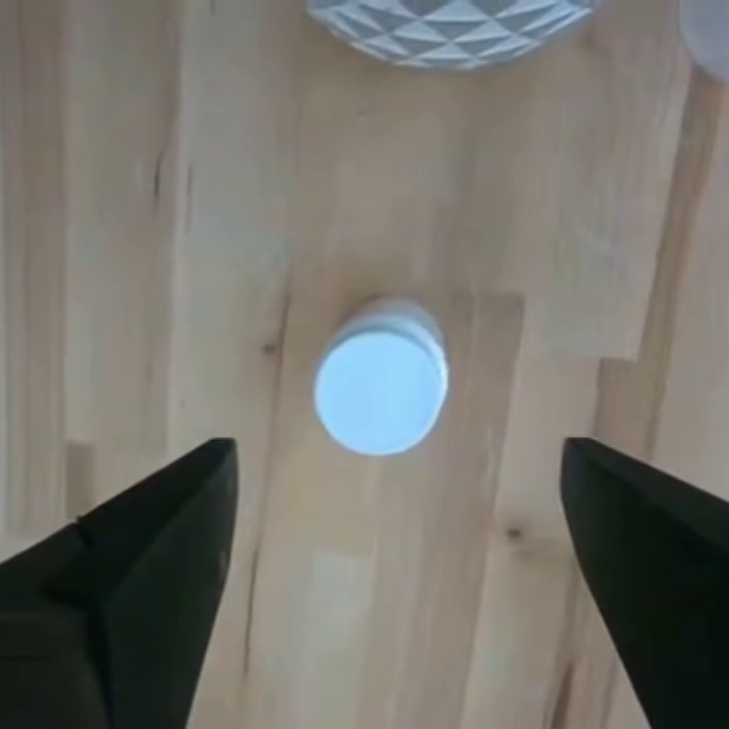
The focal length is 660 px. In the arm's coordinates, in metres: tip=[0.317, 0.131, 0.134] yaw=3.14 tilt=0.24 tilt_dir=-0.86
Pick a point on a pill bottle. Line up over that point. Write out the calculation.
Pill bottle: at (381, 379)
Spot straight below the gripper: (435, 383)
Error right in the image ≈ -0.014 m
Error up in the image ≈ 0.001 m
Image right, in the arm's axes = (cos(yaw), sin(yaw)) = (cos(3.14), sin(3.14)) = (-1.000, 0.002)
Image up, in the arm's axes = (-sin(yaw), cos(yaw)) = (-0.002, -1.000)
Move = error right · image right + error up · image up = -0.014 · (-1.000, 0.002) + 0.001 · (-0.002, -1.000) = (0.014, -0.001) m
Target = tip + move = (0.317, 0.131) + (0.014, -0.001) = (0.331, 0.130) m
Distance to move = √(0.014² + (-0.001)²) = 0.014 m
Lined up before the move (within 0.02 m)? 0.014 < 0.02, so yes
